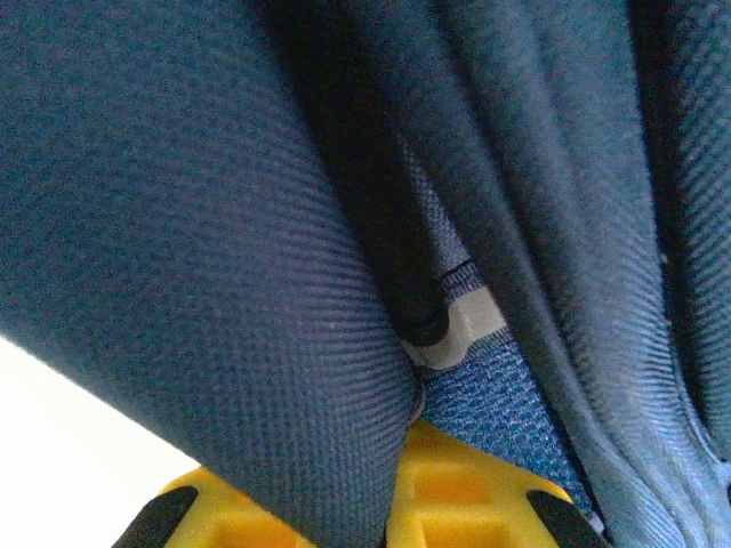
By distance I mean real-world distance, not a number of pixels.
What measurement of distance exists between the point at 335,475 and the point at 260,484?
11 millimetres

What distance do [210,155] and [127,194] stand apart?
1.0 cm

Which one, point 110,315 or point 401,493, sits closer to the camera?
point 110,315

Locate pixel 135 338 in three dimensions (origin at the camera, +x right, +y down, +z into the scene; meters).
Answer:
(-0.025, 0.007, 0.050)

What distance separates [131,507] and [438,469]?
0.085m

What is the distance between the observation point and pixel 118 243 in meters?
0.048

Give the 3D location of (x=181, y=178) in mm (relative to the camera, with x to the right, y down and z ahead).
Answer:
(-20, -11, 50)

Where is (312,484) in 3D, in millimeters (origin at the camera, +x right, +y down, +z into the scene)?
(-6, 29, 63)

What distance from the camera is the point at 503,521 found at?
0.215 ft

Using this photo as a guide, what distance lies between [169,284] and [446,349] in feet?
0.198

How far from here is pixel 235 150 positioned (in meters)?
0.054

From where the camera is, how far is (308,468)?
0.205 ft

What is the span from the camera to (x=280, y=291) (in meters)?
0.058

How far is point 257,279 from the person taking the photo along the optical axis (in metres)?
0.056

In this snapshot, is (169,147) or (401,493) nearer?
(169,147)

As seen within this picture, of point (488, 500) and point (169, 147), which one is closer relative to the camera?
point (169, 147)

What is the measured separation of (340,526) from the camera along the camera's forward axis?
0.066 meters

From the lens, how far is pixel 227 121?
0.175 ft

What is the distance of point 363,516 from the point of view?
0.068m
